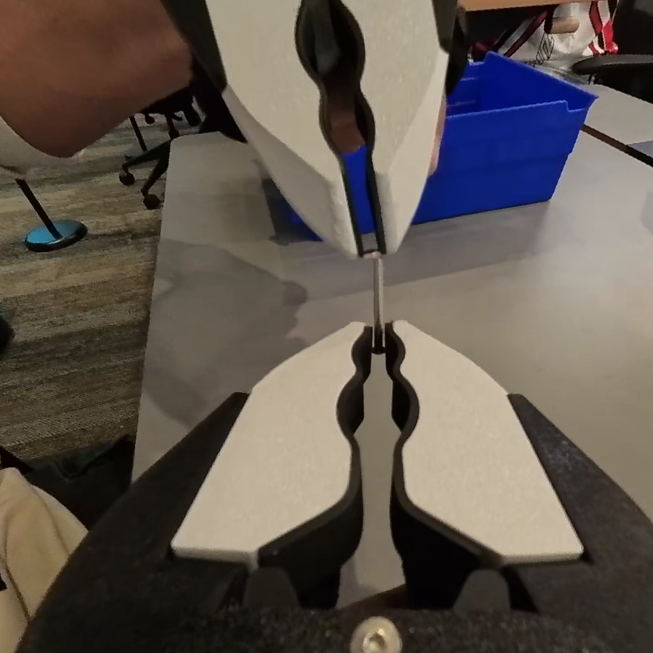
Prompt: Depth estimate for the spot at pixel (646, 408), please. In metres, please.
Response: roughly 0.235 m

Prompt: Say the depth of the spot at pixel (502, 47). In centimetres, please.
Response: roughly 110.4 cm

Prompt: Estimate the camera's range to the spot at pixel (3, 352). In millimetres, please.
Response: roughly 1556 mm

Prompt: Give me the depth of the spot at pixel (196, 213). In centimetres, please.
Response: roughly 49.4 cm

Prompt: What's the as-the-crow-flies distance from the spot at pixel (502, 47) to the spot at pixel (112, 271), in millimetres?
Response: roughly 1609 mm

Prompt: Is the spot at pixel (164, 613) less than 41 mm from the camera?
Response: no

